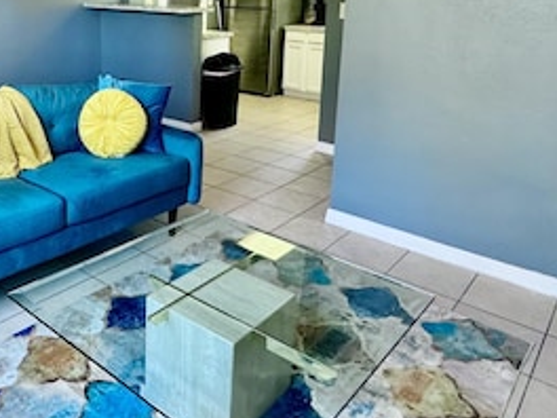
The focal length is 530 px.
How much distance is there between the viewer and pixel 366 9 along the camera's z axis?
9.07 feet

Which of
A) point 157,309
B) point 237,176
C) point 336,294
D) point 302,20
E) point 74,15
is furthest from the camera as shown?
point 302,20

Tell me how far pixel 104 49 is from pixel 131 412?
13.8 ft

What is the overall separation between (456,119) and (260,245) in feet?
3.96

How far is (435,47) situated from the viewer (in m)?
2.68

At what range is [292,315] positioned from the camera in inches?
74.2

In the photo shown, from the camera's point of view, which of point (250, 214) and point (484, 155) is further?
point (250, 214)

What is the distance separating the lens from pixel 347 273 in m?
2.22

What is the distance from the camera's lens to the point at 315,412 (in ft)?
5.34

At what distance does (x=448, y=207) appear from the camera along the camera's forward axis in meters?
2.93

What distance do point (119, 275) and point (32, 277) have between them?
2.17 ft

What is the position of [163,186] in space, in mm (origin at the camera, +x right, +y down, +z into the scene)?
(-611, -131, 2703)

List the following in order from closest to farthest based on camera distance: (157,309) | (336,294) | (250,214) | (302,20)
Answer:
(157,309)
(336,294)
(250,214)
(302,20)

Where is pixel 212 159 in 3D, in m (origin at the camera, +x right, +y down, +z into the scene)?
(-0.57, -0.43, 4.31)

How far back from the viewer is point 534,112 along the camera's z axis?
8.47ft

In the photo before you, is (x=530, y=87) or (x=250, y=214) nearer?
(x=530, y=87)

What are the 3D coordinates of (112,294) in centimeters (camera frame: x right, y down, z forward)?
(-61, 29, 194)

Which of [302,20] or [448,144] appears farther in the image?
[302,20]

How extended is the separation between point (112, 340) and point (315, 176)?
8.28ft

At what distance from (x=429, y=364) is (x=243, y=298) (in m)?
0.80

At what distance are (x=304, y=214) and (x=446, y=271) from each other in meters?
0.84

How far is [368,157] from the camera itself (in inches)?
120

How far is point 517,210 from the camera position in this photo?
2773 millimetres
